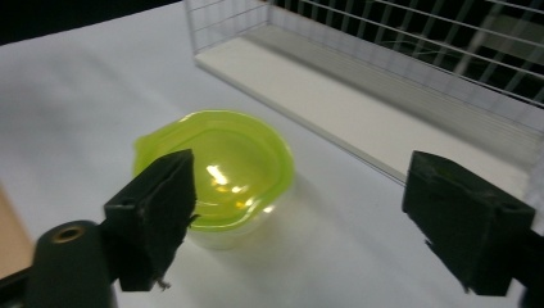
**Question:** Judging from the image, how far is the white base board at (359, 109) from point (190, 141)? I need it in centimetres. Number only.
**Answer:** 19.5

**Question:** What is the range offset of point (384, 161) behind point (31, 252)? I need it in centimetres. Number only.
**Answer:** 5.7

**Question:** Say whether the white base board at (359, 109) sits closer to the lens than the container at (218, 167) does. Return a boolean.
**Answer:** False

